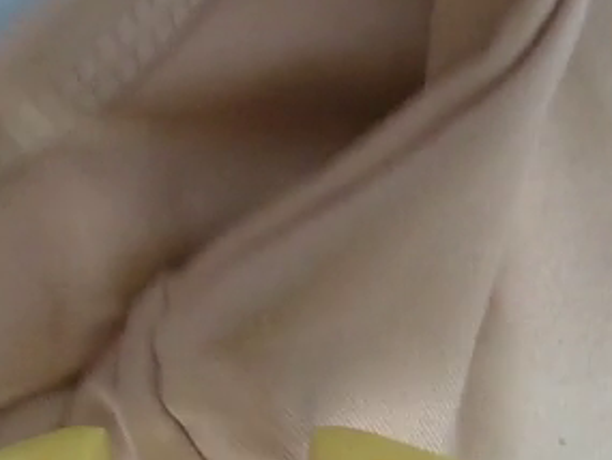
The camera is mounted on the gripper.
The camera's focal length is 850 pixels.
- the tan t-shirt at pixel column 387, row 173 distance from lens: 0.096 m
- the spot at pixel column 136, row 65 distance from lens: 0.094 m
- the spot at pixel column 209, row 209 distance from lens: 0.103 m
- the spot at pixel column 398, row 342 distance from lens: 0.100 m
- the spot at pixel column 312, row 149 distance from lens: 0.106 m
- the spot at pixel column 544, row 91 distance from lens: 0.096 m
